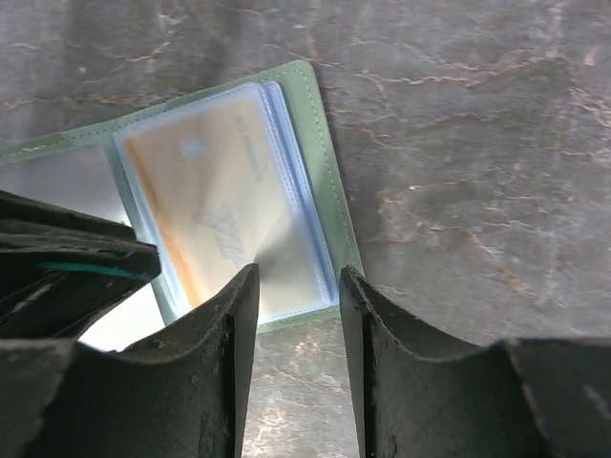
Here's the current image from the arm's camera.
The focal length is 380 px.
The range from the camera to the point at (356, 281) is 0.122 m.
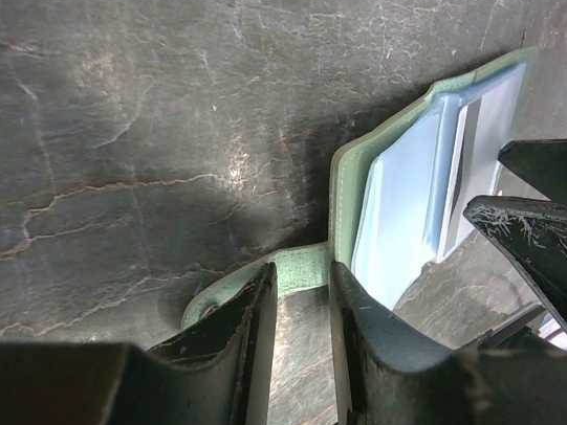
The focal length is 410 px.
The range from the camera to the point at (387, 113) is 0.161 m.
